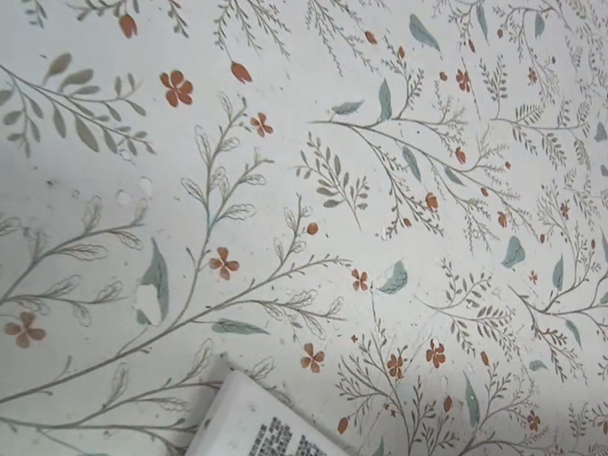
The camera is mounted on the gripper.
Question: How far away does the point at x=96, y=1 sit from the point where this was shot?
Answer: 26.1 cm

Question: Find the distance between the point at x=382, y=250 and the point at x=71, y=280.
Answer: 17.1 cm

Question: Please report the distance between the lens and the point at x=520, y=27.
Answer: 50.0 cm

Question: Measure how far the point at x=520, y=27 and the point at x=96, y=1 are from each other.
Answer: 37.5 cm

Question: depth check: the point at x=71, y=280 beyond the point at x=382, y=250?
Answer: no

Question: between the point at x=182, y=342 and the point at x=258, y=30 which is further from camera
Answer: the point at x=258, y=30

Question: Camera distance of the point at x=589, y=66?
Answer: 57.2 cm

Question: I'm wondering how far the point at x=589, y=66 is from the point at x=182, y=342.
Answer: 52.1 cm

